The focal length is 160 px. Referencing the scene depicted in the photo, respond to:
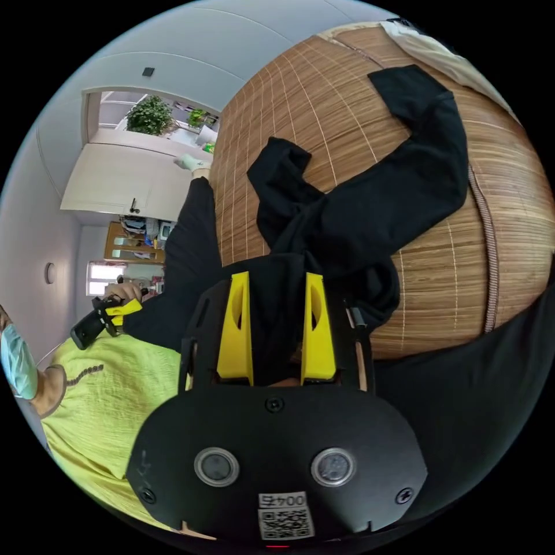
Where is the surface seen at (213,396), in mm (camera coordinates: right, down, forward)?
(-23, 40, 46)

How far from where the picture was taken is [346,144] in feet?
0.835

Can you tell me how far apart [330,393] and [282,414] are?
0.018m

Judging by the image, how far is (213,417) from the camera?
0.040 m

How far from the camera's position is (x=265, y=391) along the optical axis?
0.160ft

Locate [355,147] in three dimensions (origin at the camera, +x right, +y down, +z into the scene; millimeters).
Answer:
(158, -280, 242)

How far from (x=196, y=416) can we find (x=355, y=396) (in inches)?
2.22

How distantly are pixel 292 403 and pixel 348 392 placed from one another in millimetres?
20

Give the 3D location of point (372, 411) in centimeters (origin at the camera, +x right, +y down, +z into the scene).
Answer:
(3.3, 4.5, 4.0)

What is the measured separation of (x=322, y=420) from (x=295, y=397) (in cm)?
1.2

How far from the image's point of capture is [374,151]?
217 millimetres

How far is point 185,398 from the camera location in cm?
4.4

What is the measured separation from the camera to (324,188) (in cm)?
30.1

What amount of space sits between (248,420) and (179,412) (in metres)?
0.025

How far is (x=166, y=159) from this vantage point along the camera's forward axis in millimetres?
1651

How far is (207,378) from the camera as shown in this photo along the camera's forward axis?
5.7cm

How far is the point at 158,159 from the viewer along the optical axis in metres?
1.567
